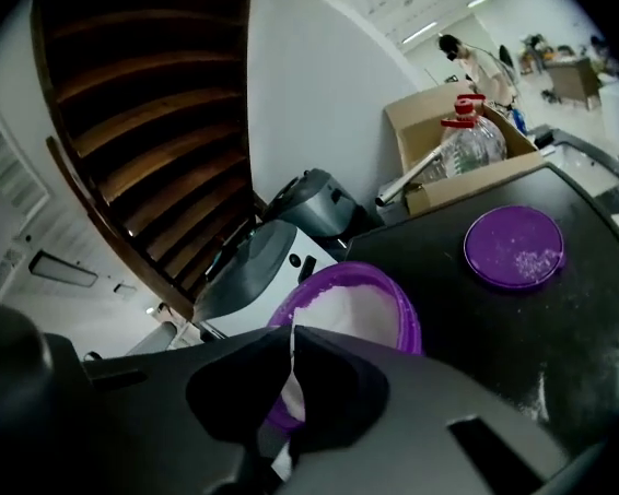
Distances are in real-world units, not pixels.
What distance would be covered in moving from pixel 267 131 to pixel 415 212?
4.177 feet

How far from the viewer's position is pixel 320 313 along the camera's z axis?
0.191 meters

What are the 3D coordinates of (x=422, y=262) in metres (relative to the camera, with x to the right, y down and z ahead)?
(0.221, 0.030, 0.292)

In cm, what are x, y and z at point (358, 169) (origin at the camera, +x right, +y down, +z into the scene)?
(39.1, -61.1, 121.7)

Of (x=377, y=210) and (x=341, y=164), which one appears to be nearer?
(x=377, y=210)

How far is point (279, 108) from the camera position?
101.3cm

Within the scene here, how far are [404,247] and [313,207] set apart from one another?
0.672m

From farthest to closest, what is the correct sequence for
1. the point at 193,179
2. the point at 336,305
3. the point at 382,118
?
the point at 193,179 → the point at 382,118 → the point at 336,305

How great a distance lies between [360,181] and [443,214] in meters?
1.071

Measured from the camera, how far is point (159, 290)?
1030 millimetres

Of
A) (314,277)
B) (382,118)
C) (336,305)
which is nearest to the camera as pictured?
(336,305)

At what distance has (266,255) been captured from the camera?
503mm

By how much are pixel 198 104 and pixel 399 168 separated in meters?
1.429

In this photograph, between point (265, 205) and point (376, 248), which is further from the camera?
point (265, 205)

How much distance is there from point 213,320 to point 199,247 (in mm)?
1100

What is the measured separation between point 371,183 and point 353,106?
0.584 meters

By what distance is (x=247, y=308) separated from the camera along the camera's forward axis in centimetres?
43.1

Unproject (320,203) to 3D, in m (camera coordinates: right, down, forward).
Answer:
(0.070, -0.260, 0.965)

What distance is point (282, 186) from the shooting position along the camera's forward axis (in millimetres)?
1562

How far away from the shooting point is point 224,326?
0.476 metres

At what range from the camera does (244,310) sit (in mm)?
430

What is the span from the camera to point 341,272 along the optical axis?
19.3 cm

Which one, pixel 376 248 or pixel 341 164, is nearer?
pixel 376 248
